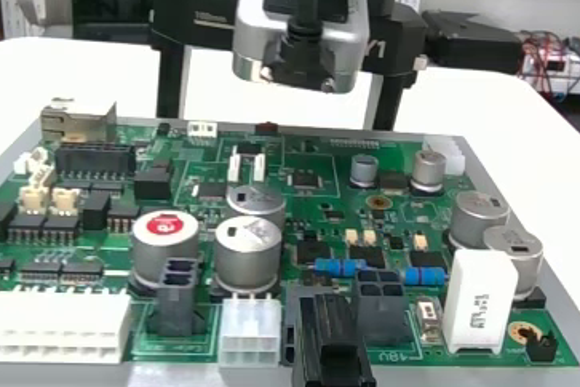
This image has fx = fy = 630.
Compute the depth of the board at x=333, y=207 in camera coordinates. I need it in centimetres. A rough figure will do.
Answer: 22 centimetres or so.
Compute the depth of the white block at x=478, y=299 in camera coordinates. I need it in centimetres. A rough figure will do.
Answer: 14 centimetres or so.
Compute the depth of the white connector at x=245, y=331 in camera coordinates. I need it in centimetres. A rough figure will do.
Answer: 14 centimetres or so.
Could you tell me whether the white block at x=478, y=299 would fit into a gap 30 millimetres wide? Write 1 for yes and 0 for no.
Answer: 1
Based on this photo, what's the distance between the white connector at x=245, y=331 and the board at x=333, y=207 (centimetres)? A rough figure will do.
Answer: Close to 8 centimetres.
